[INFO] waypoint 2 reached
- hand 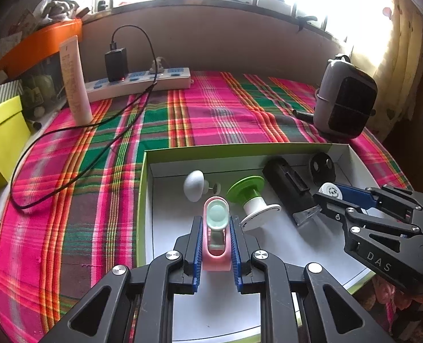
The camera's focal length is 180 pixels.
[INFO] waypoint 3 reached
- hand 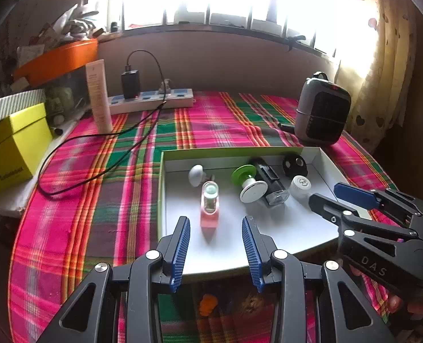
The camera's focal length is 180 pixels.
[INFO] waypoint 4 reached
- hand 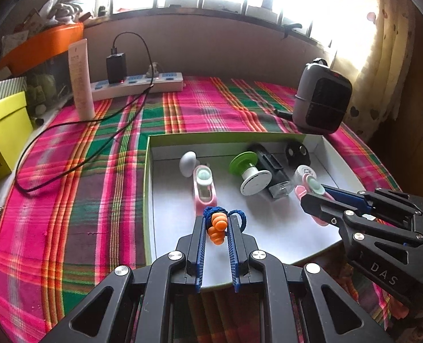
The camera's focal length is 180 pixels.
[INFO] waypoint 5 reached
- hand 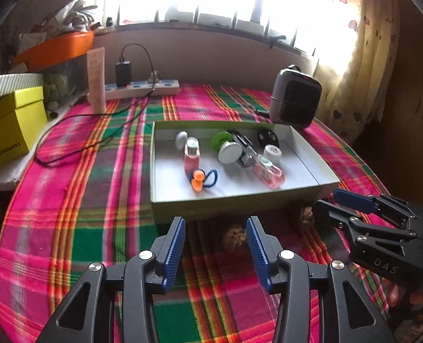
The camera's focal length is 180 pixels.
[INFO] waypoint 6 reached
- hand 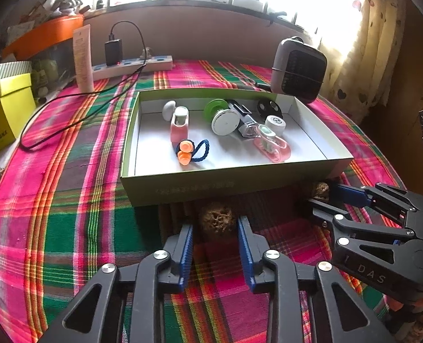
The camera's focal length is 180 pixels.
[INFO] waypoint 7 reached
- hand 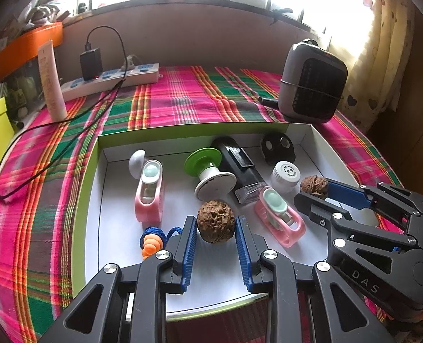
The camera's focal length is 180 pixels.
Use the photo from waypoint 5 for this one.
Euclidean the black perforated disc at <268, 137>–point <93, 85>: 14.0 inches
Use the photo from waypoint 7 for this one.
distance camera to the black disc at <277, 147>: 6.9 inches
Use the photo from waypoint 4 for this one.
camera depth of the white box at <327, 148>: 8.5 inches
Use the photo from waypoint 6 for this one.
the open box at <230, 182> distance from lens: 5.2 inches
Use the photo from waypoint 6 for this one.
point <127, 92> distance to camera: 10.5 inches
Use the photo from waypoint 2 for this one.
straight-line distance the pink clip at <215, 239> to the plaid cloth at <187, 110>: 7.9 inches
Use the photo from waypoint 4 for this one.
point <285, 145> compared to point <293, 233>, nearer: point <293, 233>
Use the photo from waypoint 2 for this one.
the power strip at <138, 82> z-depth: 11.1 inches
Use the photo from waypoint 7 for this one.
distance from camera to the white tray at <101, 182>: 5.4 inches
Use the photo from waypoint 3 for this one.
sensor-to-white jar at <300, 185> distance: 7.9 inches
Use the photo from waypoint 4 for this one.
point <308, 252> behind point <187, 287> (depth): 2.9 inches
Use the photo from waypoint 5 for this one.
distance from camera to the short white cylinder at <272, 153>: 9.8 inches
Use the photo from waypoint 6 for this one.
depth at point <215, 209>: 4.5 inches
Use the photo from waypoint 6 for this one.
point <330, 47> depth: 18.9 inches
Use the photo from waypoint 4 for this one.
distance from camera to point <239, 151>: 8.3 inches
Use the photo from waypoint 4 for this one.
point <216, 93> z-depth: 14.3 inches
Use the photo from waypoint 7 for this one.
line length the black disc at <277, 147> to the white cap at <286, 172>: 1.4 inches
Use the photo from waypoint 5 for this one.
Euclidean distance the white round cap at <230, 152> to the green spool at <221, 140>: 1.0 inches
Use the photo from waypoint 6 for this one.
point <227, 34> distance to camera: 18.7 inches
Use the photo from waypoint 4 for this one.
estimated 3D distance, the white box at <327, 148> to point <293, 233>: 5.8 inches
